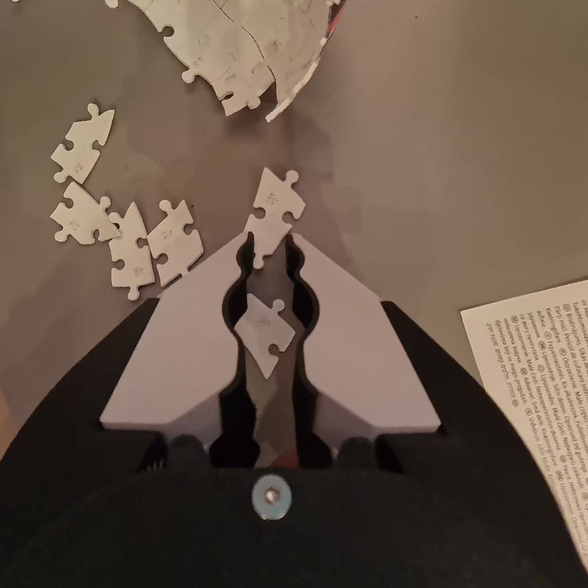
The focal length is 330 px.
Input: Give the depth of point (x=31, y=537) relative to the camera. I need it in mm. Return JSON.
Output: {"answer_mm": 48}
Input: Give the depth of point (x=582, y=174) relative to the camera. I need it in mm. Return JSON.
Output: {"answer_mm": 137}
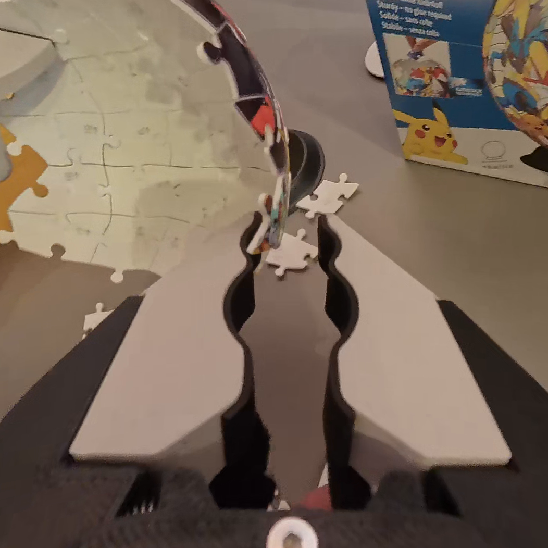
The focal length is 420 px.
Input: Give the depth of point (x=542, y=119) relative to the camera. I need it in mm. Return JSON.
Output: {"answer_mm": 183}
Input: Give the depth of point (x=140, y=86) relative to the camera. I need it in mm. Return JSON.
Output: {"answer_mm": 166}
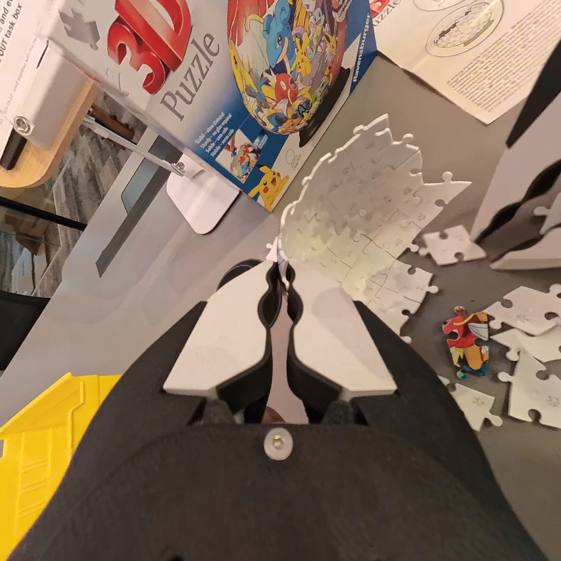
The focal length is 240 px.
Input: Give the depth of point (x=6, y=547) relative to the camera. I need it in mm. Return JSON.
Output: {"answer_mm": 266}
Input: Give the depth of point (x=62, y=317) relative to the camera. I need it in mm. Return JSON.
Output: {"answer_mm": 524}
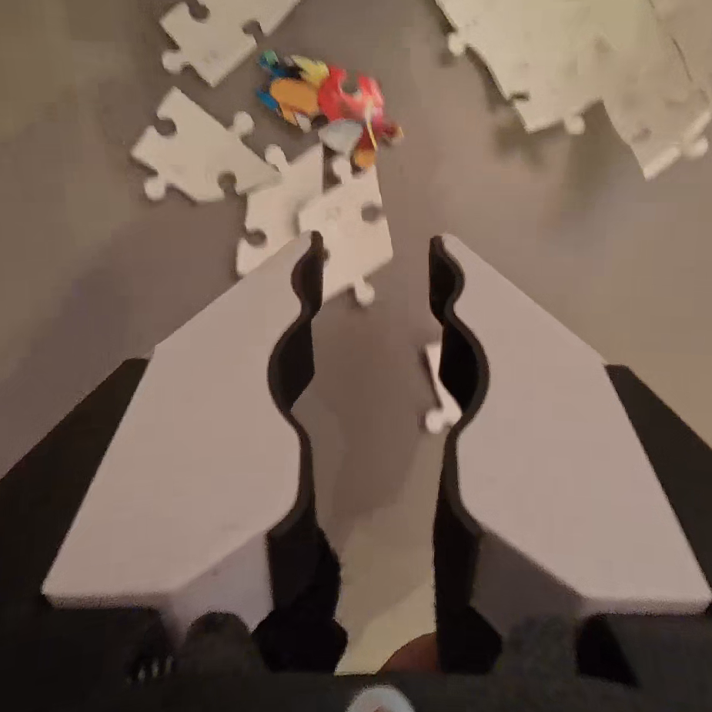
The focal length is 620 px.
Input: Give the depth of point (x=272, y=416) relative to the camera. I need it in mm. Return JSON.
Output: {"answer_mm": 86}
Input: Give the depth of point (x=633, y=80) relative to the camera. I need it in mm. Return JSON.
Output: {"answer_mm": 161}
